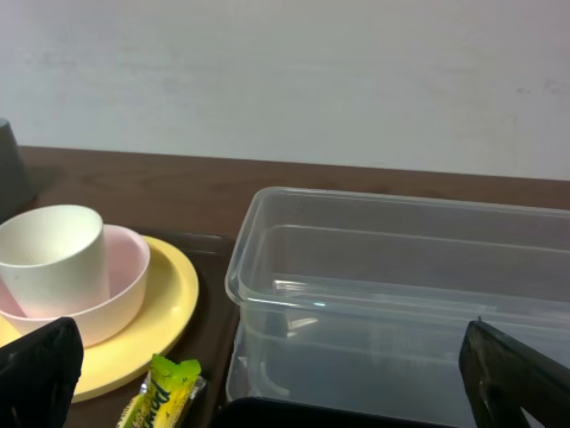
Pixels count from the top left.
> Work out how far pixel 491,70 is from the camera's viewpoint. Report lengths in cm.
52.9
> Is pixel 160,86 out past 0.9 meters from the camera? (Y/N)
N
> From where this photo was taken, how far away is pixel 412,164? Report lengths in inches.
23.9
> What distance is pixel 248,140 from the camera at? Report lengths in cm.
60.9
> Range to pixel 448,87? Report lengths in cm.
54.4
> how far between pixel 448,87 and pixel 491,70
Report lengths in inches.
2.2
